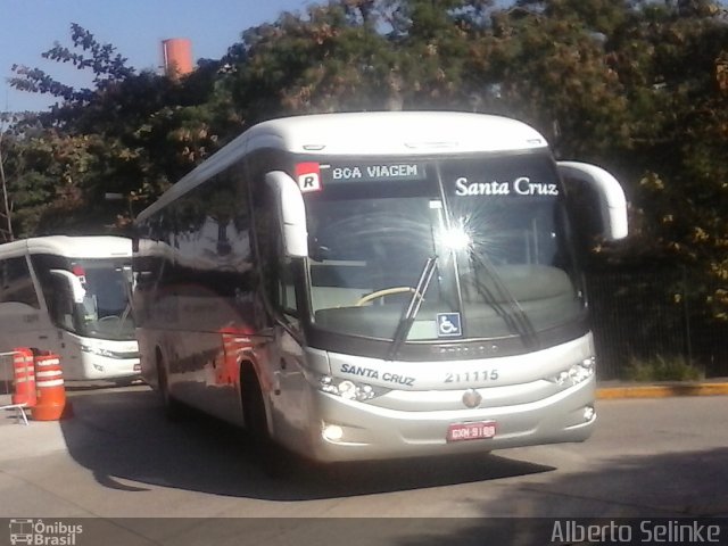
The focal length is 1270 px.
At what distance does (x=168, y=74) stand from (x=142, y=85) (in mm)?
854

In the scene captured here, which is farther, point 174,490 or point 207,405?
point 207,405

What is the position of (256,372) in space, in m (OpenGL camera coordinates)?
(-1.01, -0.93, -11.91)

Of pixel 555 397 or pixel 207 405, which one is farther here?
pixel 207 405

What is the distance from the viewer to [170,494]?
1182 cm

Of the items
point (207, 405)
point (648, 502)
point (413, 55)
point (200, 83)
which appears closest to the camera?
point (648, 502)

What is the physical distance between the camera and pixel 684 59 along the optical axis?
23.8m

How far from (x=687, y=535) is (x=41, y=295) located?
19.4m

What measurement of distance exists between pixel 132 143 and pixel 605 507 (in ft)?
79.7

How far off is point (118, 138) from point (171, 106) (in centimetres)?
221

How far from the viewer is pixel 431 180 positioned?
35.4ft

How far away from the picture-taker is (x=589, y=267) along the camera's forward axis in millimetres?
23922

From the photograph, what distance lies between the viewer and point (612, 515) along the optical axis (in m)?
9.26

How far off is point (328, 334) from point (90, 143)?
952 inches

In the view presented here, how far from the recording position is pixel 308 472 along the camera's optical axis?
12320 millimetres

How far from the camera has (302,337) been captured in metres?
10.4

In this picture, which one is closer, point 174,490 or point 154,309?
point 174,490

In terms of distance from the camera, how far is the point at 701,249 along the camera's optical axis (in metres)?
21.0

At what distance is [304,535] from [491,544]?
1604 millimetres

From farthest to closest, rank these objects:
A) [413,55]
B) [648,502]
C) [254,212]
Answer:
[413,55] → [254,212] → [648,502]

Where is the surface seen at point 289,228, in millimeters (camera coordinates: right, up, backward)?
(-580, 350, -9891)

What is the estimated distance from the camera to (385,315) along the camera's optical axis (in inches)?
406

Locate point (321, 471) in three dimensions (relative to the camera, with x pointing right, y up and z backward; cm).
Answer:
(-41, -193, -1237)
